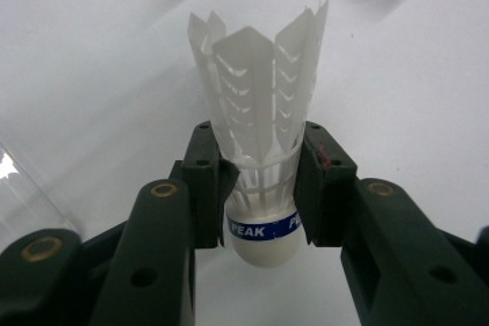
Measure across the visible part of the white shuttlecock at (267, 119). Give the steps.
Actual size ≈ 6.7 cm
Endpoints: (259, 34), (281, 262)
Size in pixels = √((281 − 259)² + (262 − 34)²) = 229 px
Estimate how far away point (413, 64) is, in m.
0.14
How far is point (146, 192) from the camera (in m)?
0.08
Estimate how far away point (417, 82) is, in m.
0.14
